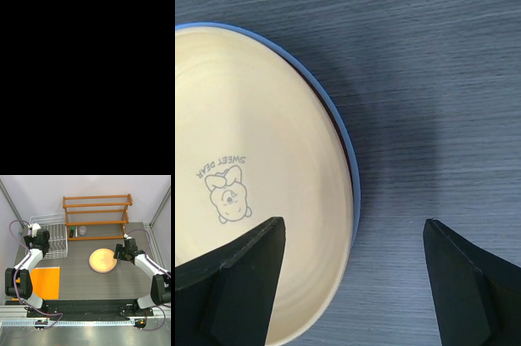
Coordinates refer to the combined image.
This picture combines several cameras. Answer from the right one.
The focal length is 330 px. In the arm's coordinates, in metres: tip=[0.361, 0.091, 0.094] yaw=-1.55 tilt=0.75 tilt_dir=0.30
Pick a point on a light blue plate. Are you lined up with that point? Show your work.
Light blue plate: pixel (355, 190)
Where the gripper would land, going straight down: (382, 194)
Error right in the picture ≈ -0.008 m
Error up in the picture ≈ 0.009 m
Picture right, in the arm's axes = (cos(yaw), sin(yaw)) = (cos(-1.55), sin(-1.55)) = (0.021, -1.000)
Picture up, in the arm's axes = (-sin(yaw), cos(yaw)) = (1.000, 0.021)
Move = error right · picture right + error up · picture up = -0.008 · (0.021, -1.000) + 0.009 · (1.000, 0.021) = (0.009, 0.008) m
Target = tip + move = (0.361, 0.091) + (0.009, 0.008) = (0.370, 0.099) m
Distance to move = √(0.009² + 0.008²) = 0.012 m
Lined up (within 0.02 m)? 0.012 < 0.02, so yes
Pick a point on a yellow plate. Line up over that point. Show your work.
Yellow plate: pixel (214, 169)
Where the gripper would land, going straight down: (382, 194)
Error right in the picture ≈ -0.115 m
Error up in the picture ≈ 0.014 m
Picture right, in the arm's axes = (cos(yaw), sin(yaw)) = (cos(-1.55), sin(-1.55)) = (0.021, -1.000)
Picture up, in the arm's axes = (-sin(yaw), cos(yaw)) = (1.000, 0.021)
Move = error right · picture right + error up · picture up = -0.115 · (0.021, -1.000) + 0.014 · (1.000, 0.021) = (0.012, 0.115) m
Target = tip + move = (0.361, 0.091) + (0.012, 0.115) = (0.373, 0.206) m
Distance to move = √(0.012² + 0.115²) = 0.116 m
Lined up before the move (within 0.02 m)? 0.116 ≥ 0.02, so no
